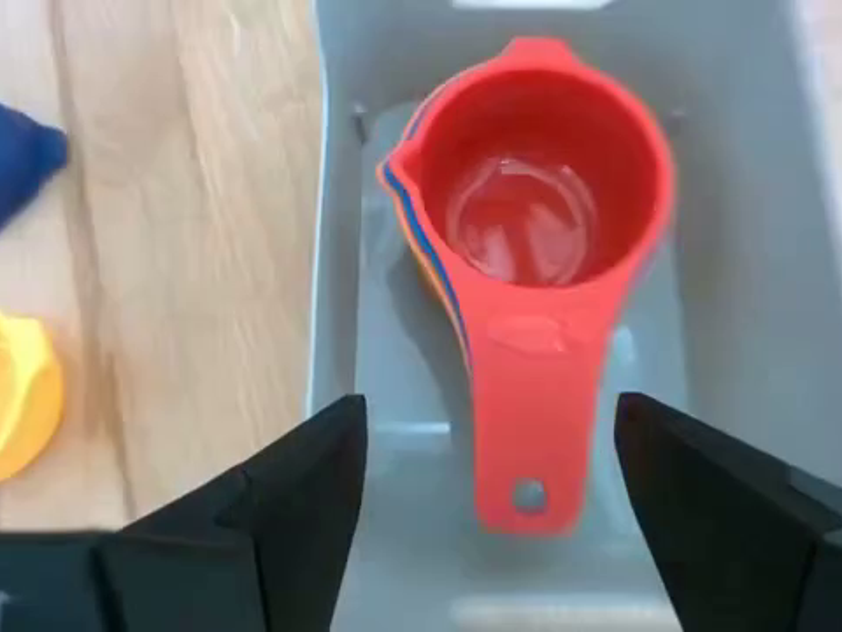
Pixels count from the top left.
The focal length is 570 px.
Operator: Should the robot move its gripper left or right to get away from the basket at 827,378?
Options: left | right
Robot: left
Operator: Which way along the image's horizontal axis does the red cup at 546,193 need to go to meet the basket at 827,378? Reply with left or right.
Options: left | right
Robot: right
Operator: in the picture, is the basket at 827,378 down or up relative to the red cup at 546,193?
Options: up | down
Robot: down
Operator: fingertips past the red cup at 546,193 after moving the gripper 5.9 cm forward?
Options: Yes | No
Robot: No
